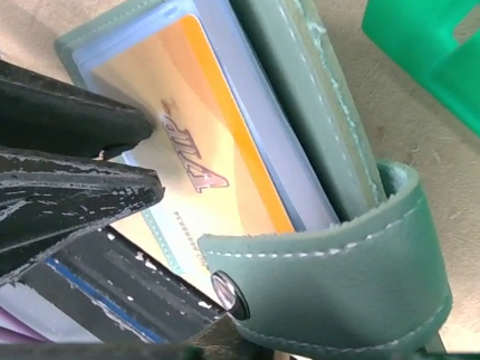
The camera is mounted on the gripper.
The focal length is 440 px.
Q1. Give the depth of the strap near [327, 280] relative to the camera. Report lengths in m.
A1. approx. 0.059 m

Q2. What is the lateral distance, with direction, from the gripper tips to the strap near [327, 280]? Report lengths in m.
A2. right 0.005 m

